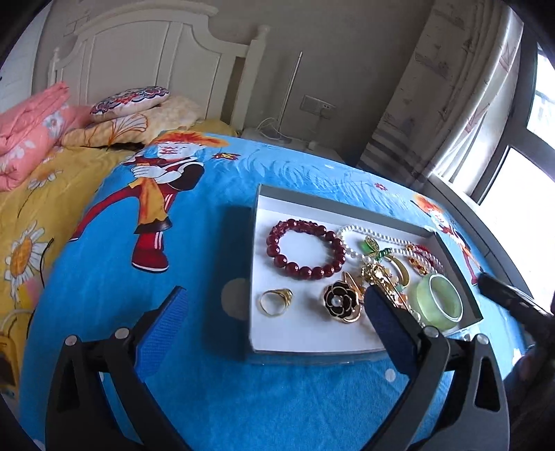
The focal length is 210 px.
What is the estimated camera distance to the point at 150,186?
21.7cm

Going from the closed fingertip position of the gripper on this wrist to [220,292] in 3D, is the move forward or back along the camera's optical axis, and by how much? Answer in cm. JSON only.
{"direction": "forward", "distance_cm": 2.1}

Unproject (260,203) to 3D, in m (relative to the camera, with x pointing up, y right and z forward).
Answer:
(0.027, -0.018, 0.230)

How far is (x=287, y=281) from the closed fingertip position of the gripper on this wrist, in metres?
0.044

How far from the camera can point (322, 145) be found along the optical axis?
1.099m

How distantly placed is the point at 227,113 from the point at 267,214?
3.102ft

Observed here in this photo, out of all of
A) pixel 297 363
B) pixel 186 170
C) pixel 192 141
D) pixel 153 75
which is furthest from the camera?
pixel 153 75

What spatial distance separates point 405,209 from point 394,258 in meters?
0.214

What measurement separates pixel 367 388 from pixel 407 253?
19.1cm

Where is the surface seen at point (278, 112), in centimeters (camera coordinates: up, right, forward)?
(59.0, 0.6, 97.9)

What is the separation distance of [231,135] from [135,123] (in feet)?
1.386

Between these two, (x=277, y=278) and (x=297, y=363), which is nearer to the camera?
(x=297, y=363)

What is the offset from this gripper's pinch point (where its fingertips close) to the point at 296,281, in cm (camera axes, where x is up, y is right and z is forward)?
(-0.9, 1.7, 4.4)

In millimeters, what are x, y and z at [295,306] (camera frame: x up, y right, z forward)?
(-60, 15, 156)

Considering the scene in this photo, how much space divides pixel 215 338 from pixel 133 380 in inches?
3.40

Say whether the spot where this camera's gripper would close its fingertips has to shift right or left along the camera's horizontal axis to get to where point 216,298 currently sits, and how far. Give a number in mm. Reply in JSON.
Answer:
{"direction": "left", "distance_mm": 44}

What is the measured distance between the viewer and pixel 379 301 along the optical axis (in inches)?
3.58

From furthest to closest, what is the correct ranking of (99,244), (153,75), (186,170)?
(153,75)
(186,170)
(99,244)

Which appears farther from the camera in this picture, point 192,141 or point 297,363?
point 192,141

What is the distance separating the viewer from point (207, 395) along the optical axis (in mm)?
93

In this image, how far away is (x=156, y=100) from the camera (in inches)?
25.84

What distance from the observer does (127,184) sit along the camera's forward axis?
208 millimetres

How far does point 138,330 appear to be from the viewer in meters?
0.067

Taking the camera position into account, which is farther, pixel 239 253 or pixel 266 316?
pixel 239 253

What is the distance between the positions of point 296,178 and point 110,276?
28.2 cm

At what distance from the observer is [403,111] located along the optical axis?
0.698 m

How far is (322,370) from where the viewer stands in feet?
0.405
